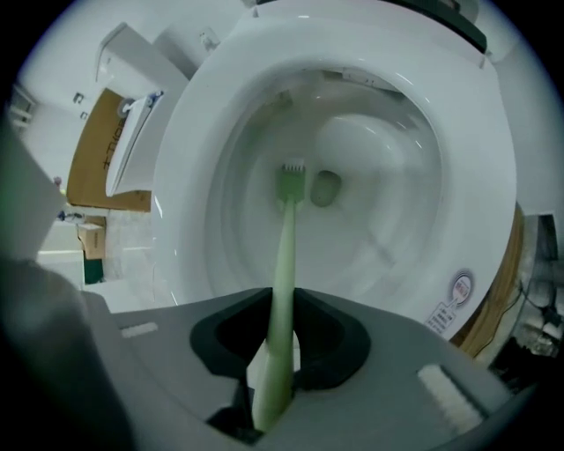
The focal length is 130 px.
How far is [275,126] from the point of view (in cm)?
22.5

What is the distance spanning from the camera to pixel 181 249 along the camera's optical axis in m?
0.106

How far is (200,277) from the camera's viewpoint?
4.53 inches

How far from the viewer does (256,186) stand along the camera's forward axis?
240 millimetres

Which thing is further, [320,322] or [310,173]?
[310,173]

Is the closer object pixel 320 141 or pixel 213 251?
pixel 213 251

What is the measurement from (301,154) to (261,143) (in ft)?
0.311

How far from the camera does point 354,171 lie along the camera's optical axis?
0.275 m

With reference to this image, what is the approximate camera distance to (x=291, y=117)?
0.225 meters

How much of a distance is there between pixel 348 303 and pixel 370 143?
0.288 meters

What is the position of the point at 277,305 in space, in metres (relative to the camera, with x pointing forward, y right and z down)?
(0.097, -0.006, 0.066)

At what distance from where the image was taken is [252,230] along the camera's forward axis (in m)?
0.240

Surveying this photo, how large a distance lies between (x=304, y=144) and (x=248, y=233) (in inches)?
8.72

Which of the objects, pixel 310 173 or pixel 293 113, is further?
pixel 310 173

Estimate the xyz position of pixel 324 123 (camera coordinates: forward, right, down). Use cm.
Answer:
(22.8, 8.1, -20.4)

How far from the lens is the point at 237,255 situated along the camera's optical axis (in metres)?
0.213

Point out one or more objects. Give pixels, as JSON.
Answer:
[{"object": "toilet brush", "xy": [285, 247]}]
